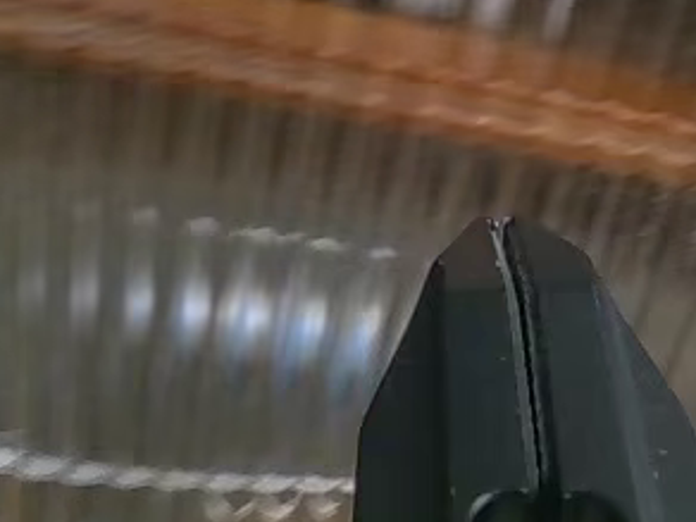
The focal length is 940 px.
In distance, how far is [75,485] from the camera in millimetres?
174

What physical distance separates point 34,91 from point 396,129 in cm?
5.1

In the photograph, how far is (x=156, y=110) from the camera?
135mm

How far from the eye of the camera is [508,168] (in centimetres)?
13.7

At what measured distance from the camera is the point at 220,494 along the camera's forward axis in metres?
0.173

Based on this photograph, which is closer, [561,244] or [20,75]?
[561,244]

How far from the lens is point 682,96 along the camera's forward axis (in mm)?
129

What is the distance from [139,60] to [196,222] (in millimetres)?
27

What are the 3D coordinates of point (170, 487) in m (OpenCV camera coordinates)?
(-0.031, 0.040, 0.173)

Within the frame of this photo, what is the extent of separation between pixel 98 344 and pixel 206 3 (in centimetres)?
6.1

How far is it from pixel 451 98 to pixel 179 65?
0.124 ft

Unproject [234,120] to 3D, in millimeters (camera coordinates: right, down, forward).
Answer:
(-16, -20, 135)

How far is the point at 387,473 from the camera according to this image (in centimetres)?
7.2

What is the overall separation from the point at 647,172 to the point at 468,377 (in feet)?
0.236

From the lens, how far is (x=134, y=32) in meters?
0.128

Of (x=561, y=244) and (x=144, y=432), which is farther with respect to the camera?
(x=144, y=432)

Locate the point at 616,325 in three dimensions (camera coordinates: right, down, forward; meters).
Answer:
(0.023, 0.006, 0.080)

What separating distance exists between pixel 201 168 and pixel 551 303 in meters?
0.072

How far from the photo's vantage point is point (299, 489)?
6.76 inches

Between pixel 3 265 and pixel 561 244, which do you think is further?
pixel 3 265

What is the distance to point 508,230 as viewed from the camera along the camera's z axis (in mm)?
94
